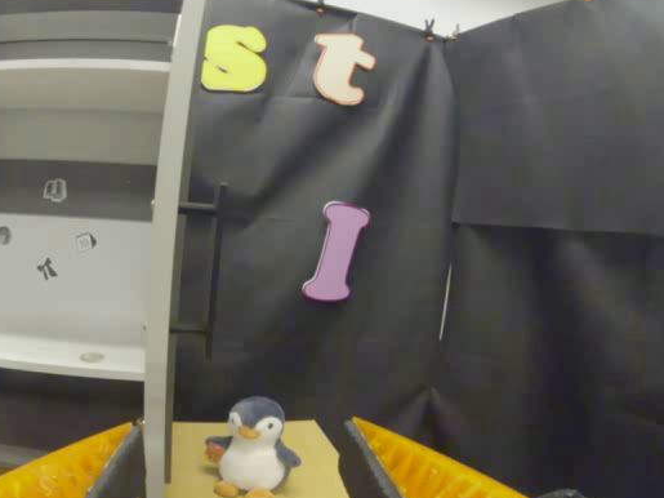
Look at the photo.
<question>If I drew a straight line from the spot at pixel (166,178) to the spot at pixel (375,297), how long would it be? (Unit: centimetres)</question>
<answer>Measured point to point, the spot at pixel (166,178) and the spot at pixel (375,297) are 97.7 cm apart.</answer>
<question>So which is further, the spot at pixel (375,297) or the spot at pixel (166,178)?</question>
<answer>Measured from the camera, the farther of the spot at pixel (375,297) and the spot at pixel (166,178) is the spot at pixel (375,297).</answer>
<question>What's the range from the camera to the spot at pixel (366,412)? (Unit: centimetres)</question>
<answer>Looking through the camera, the spot at pixel (366,412) is about 122.2 cm away.</answer>
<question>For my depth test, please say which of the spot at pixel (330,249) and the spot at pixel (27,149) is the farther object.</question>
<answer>Between the spot at pixel (330,249) and the spot at pixel (27,149), the object deeper in the scene is the spot at pixel (330,249).</answer>
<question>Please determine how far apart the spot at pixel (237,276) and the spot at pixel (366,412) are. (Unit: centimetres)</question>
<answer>Taking depth into account, the spot at pixel (237,276) and the spot at pixel (366,412) are 64.5 cm apart.</answer>
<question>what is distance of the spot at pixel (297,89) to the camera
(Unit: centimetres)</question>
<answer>The spot at pixel (297,89) is at a depth of 105.9 cm.</answer>
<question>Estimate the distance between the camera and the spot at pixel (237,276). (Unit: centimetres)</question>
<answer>The range from the camera to the spot at pixel (237,276) is 106.4 cm.</answer>
